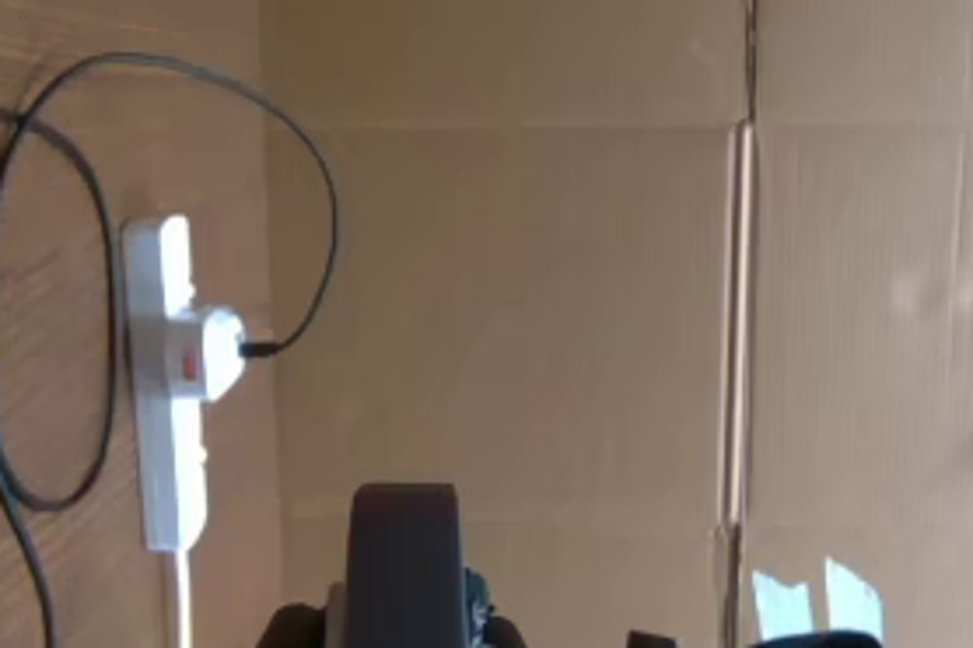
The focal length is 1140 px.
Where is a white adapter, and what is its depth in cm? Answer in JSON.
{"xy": [187, 341], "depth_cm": 66.6}
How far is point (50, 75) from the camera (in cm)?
56.0
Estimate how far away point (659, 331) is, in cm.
106.1
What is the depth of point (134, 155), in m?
0.685
